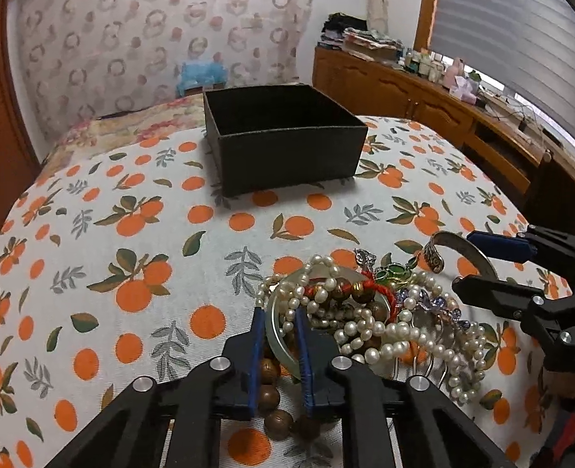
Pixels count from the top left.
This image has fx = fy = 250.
**the depth at the surface at (178, 249)?**
16.7 cm

**The surface at (360, 74) — depth?**
150.9 cm

**Need the closer of the surface at (150, 335) and the surface at (483, 153) to the camera.**
the surface at (150, 335)

**What is the depth value of the surface at (120, 254)?**
15.9 cm

**How far apart are the surface at (178, 249) and the surface at (369, 292) in real space, point to point?**
12.8 cm

**Compared with the surface at (369, 292), is the surface at (267, 160) closer to the camera?**
no

**Now find how far the surface at (267, 160) is from the surface at (483, 153).**
127.5 cm

